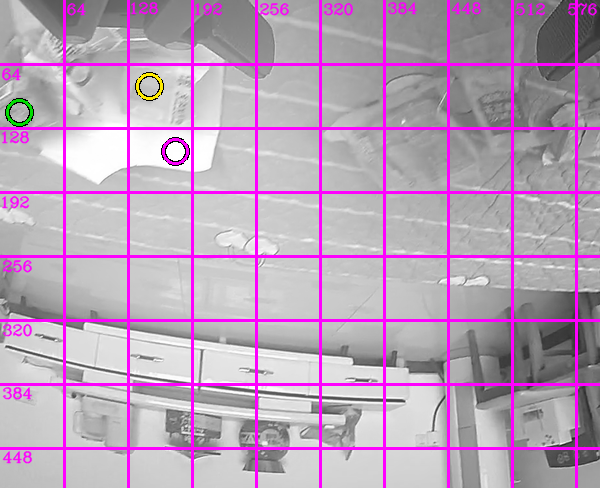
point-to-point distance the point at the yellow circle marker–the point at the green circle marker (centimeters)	11.3
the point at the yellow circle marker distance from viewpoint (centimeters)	31.8
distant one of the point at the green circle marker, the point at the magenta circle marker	point at the magenta circle marker
